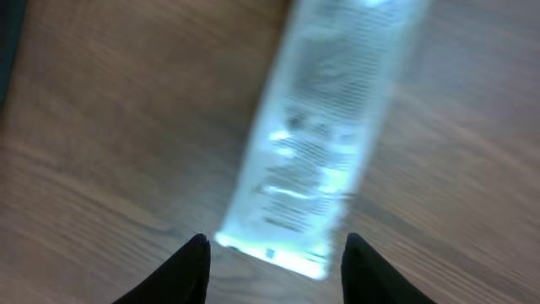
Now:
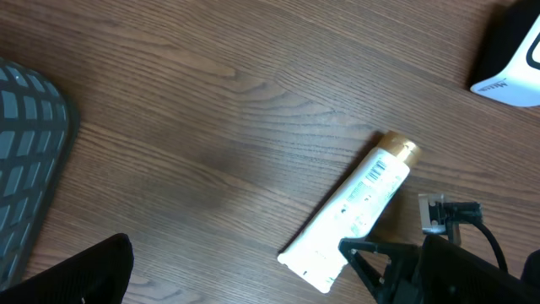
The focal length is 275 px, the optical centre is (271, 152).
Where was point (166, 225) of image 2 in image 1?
[209, 140]
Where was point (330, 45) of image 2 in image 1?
out of view
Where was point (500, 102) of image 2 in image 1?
out of view
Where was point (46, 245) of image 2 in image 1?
[19, 136]
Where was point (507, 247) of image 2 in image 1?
out of view
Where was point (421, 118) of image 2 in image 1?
out of view
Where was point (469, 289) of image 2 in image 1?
on the gripper
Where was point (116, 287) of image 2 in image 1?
on the gripper
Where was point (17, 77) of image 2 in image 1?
out of view
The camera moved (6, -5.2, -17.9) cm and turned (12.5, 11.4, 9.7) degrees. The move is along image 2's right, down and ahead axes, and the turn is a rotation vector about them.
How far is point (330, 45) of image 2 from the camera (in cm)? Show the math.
Match in image 1: out of view, so can't triangulate
Depth by eye ~ 34.0 cm
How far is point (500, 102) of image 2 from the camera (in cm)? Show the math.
Match in image 1: out of view, so can't triangulate
Depth by eye ~ 36.3 cm
